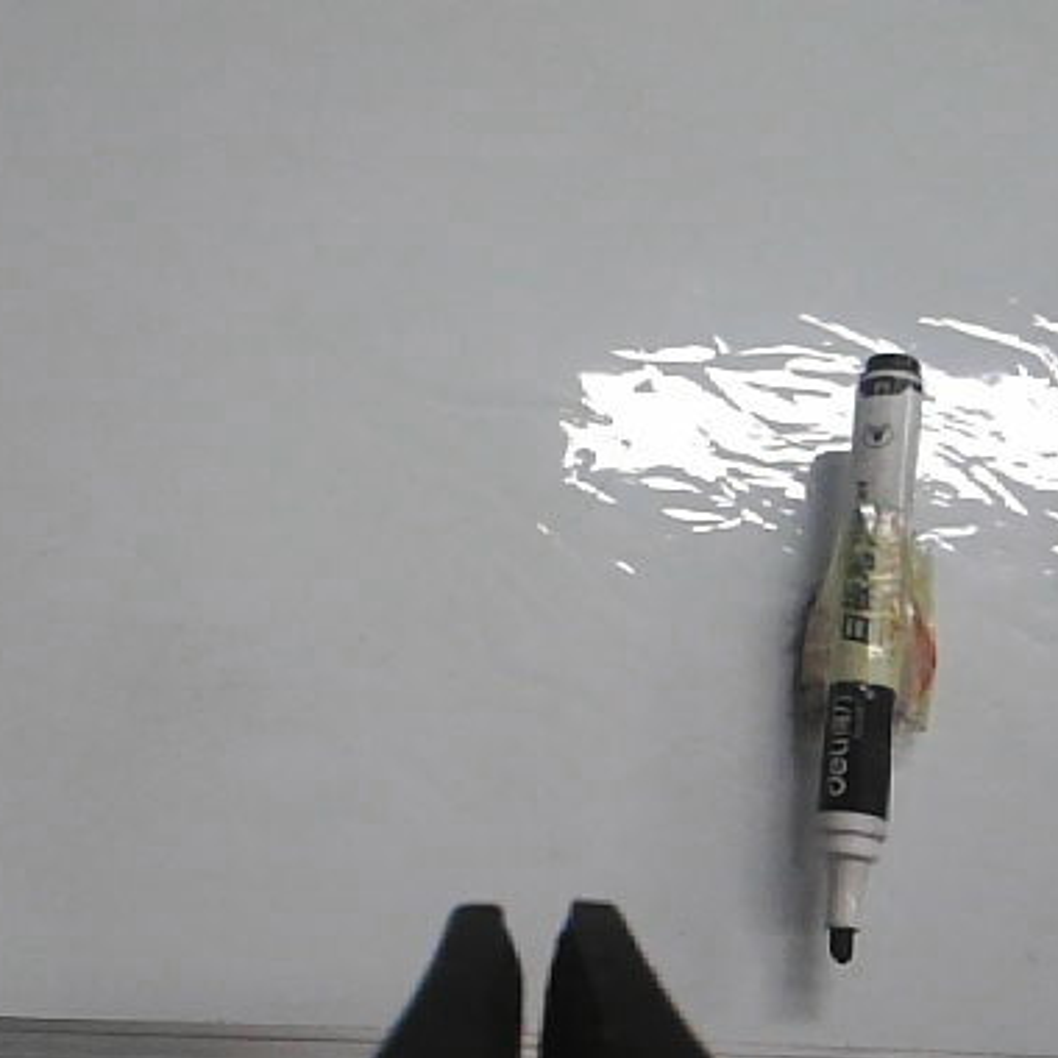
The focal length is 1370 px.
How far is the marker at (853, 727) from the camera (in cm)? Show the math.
Real span ~ 13.6 cm
Edges: (836, 958), (883, 353)
Span in pixels = sqrt((883 - 836)**2 + (958 - 353)**2) = 607 px
Distance = focal length * real span / span in pixels = 1370 * 13.6 / 607 = 30.7 cm
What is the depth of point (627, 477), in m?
0.33
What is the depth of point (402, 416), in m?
0.33
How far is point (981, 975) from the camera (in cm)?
29.9
